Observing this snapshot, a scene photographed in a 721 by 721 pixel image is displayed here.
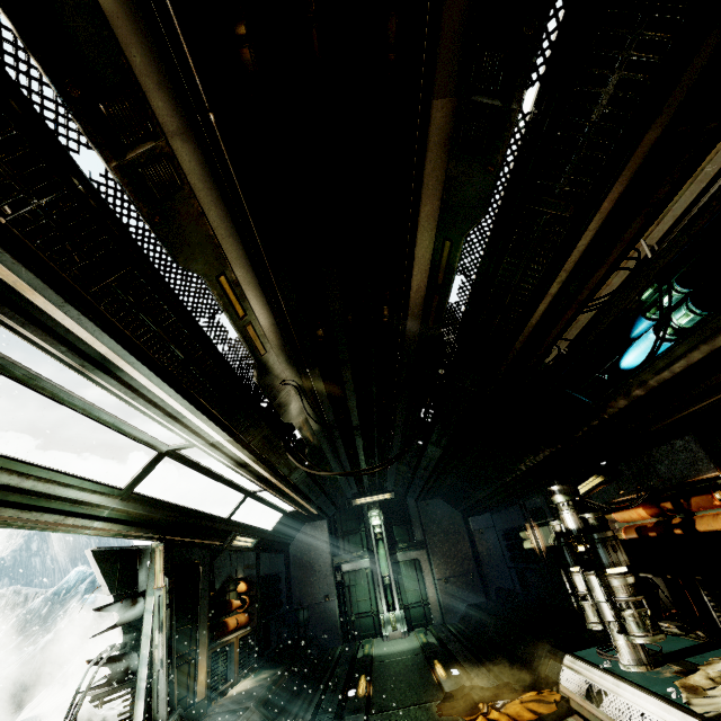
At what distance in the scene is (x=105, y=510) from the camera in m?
4.57

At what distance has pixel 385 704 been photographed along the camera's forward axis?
656 cm

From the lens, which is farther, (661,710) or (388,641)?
(388,641)

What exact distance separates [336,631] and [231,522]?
25.0ft

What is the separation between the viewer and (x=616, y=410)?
186 inches

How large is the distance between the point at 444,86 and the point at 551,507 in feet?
32.8

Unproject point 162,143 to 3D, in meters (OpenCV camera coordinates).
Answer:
(-1.22, -1.34, 2.22)

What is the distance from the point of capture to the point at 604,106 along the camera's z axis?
6.58 ft

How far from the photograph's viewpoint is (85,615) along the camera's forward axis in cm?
1573

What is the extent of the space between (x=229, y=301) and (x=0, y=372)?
1809 millimetres

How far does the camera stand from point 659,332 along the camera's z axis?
387 centimetres

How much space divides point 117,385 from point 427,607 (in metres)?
13.5

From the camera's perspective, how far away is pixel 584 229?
8.52ft

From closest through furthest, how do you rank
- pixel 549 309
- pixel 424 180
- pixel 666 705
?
1. pixel 424 180
2. pixel 549 309
3. pixel 666 705

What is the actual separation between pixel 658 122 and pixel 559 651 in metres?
7.71

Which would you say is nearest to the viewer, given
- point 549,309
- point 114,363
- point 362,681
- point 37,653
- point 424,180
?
point 424,180

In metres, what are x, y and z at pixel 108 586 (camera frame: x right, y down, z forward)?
(-3.93, 3.52, 5.62)

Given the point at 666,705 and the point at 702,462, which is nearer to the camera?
the point at 666,705

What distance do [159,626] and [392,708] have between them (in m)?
4.27

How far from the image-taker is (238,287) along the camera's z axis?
3.40 meters

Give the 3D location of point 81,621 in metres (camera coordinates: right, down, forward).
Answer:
(-11.99, 11.21, 15.50)

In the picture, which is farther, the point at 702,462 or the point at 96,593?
the point at 96,593

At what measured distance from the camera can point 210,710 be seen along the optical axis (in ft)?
21.4
